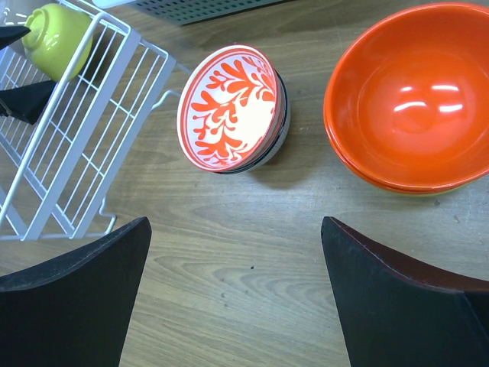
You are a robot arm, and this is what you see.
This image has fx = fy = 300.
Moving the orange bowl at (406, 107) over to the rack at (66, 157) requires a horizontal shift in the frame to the left.
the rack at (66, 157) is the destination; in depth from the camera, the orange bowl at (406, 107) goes farther
